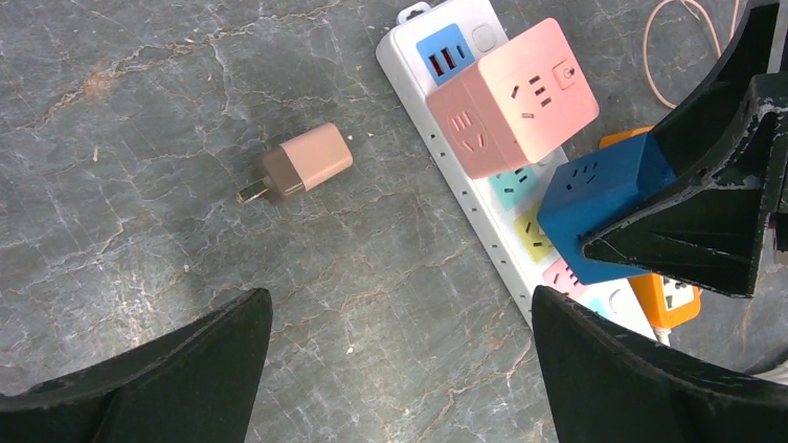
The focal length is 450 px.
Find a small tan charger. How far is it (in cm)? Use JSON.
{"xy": [308, 158], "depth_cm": 23.1}
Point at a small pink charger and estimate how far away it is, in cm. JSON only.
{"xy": [511, 108], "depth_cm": 22.3}
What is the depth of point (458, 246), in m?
0.31
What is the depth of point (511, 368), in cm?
33.0
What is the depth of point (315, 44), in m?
0.28
